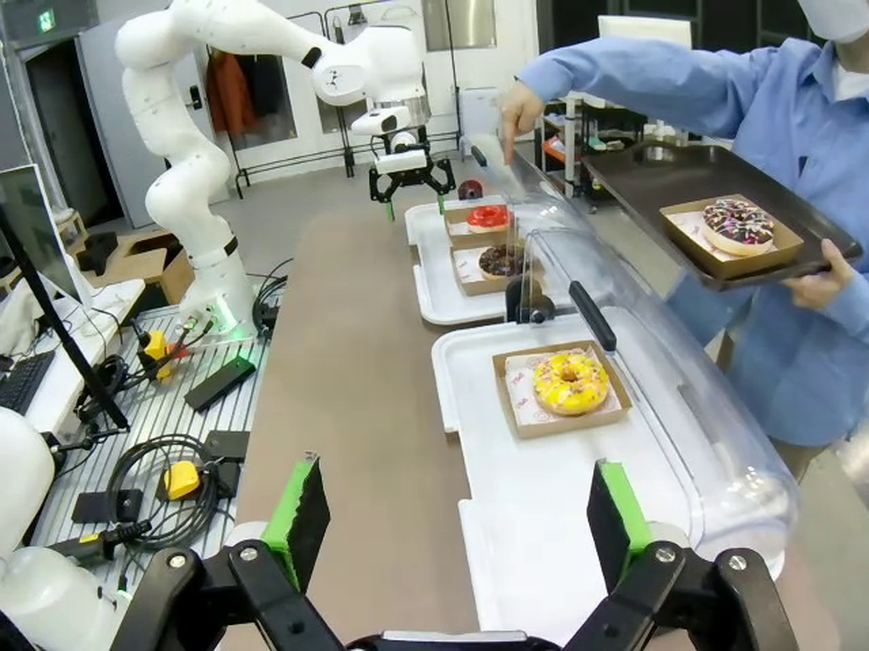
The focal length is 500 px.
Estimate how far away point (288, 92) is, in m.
3.54
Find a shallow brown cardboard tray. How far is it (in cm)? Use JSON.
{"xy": [592, 419], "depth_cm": 54.8}
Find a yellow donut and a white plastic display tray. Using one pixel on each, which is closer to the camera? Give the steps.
Yellow donut: pixel (572, 383), depth ≈ 57.9 cm
White plastic display tray: pixel (530, 545), depth ≈ 44.8 cm
Depths: 44.8 < 57.9
Closer to the camera: white plastic display tray
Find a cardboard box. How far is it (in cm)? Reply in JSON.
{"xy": [547, 423], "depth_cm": 54.8}
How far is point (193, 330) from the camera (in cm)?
100.3
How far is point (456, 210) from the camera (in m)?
1.03
